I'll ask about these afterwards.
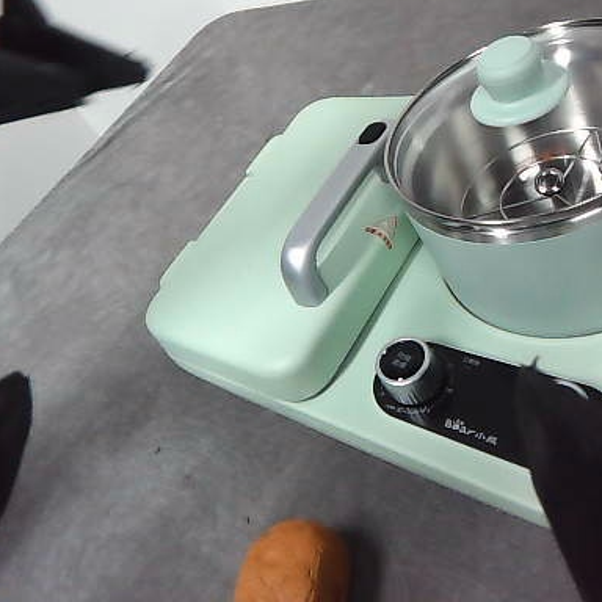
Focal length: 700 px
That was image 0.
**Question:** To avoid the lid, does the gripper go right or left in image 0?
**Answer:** left

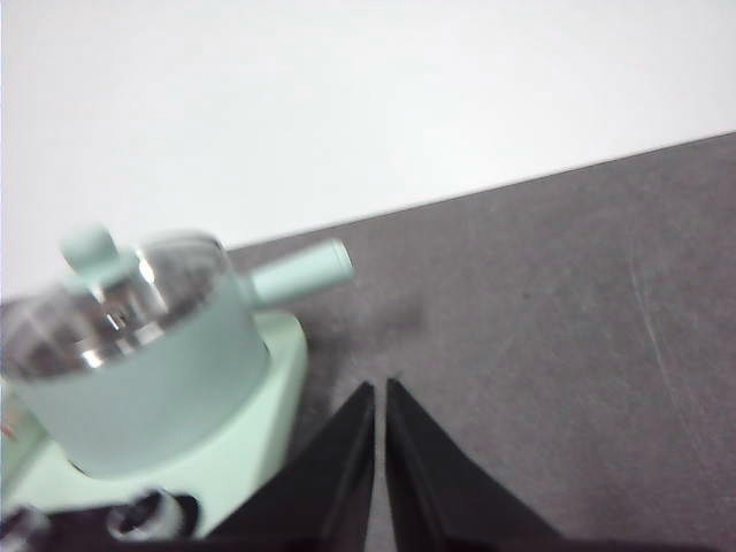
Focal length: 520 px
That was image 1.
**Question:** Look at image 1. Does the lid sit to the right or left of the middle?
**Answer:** left

